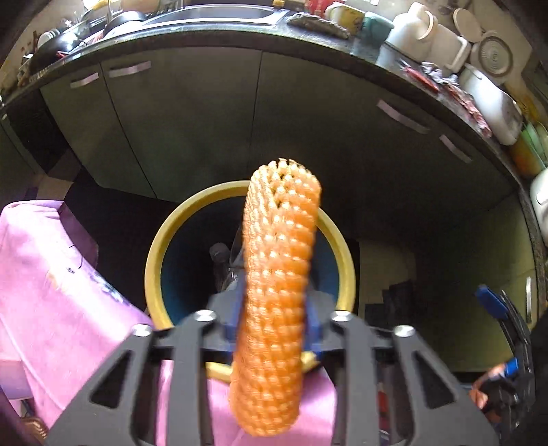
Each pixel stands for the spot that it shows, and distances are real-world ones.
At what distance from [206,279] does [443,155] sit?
0.595 meters

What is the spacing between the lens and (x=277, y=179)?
11.6cm

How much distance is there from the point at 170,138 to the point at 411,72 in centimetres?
62.8

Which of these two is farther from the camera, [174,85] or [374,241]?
[374,241]

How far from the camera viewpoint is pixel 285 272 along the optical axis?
98 mm

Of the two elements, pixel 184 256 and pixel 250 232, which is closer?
pixel 250 232

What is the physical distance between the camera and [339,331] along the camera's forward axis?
0.243 ft

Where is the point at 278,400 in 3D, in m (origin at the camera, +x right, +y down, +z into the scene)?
(0.003, 0.081, 0.073)

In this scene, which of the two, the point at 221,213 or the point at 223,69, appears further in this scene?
the point at 223,69

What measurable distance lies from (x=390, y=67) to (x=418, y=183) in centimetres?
34.2

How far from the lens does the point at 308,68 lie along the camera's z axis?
0.297 meters

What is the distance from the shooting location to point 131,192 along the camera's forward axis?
2.766 ft

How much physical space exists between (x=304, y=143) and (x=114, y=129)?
0.578m

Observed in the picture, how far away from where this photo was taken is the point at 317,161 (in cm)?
51.4

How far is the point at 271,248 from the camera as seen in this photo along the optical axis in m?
0.103

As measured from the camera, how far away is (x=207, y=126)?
46.0 cm

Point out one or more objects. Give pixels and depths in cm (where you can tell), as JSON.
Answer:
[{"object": "orange foam fruit net", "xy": [277, 292]}, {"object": "yellow-rimmed dark trash bin", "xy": [154, 274], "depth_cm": 19.6}]

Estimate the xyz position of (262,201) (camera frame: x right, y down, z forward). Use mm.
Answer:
(-5, -13, 115)
